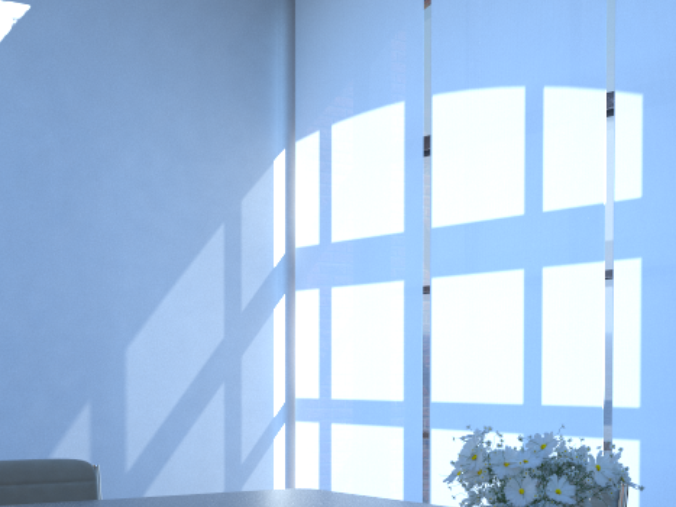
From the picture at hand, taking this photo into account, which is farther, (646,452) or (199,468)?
(199,468)

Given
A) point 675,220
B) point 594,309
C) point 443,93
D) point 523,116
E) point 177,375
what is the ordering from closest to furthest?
point 675,220, point 594,309, point 523,116, point 443,93, point 177,375

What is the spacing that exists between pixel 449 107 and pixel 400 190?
0.54m

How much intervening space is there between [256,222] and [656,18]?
2.94m

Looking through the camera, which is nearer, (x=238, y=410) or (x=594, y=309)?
(x=594, y=309)

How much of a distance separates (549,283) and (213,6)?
2827mm

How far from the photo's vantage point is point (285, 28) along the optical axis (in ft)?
25.4

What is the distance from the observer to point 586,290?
5526 mm

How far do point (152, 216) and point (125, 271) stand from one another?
0.35 m

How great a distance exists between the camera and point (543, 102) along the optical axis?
5.85 m

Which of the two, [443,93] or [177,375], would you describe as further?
[177,375]

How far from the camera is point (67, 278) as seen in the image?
270 inches

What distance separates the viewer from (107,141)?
7.06m

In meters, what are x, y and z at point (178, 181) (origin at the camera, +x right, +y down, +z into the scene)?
(-0.87, -0.38, 7.27)

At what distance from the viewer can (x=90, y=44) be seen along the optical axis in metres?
7.06

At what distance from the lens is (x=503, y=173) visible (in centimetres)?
604

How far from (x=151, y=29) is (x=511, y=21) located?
2.17m

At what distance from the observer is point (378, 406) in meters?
6.76

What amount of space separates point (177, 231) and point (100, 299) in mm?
597

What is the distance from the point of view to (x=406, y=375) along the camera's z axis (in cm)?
658

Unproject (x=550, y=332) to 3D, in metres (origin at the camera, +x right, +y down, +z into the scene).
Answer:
(0.95, 0.35, 5.70)

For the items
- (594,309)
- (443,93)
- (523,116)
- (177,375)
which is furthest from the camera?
(177,375)

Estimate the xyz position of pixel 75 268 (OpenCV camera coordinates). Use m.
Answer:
(-1.37, 0.09, 6.90)
